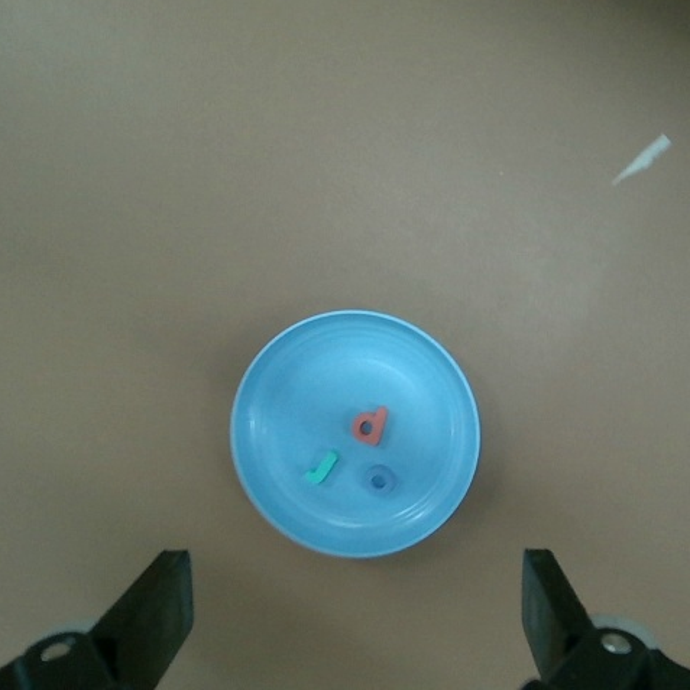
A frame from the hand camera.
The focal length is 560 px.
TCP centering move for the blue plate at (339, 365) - Left by 3 cm; up by 2 cm.
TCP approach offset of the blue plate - 30 cm.
